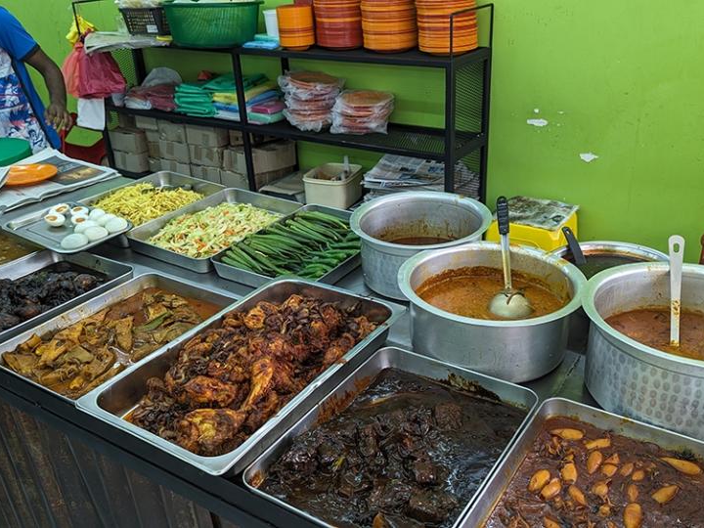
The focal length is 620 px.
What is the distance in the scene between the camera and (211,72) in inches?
189

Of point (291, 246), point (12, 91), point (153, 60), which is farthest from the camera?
point (153, 60)

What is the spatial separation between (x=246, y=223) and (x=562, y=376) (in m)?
1.61

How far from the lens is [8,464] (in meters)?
2.21

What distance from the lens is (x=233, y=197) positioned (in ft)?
10.2

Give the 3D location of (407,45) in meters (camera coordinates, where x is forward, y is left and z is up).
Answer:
(3.45, -0.31, 1.23)

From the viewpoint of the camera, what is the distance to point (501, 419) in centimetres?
148

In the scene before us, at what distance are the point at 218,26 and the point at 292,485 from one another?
3224 mm

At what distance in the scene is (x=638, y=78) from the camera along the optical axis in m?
3.18

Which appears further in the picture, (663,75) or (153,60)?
(153,60)

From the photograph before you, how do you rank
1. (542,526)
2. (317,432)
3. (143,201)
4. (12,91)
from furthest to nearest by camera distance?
(12,91)
(143,201)
(317,432)
(542,526)

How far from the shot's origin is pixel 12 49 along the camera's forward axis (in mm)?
3939

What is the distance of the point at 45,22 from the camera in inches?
232

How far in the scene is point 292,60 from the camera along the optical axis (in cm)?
437

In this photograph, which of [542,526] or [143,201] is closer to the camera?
[542,526]

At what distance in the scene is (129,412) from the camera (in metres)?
1.68

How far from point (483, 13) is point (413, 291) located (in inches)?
97.2

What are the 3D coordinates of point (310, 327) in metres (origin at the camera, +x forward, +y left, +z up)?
(1.79, 0.12, -0.18)

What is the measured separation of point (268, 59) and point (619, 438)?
3.85m

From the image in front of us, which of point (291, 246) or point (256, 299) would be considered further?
point (291, 246)

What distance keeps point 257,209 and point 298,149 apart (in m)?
1.89

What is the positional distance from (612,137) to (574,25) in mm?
633

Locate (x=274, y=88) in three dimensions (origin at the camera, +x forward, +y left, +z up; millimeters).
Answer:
(4329, 543, 1229)
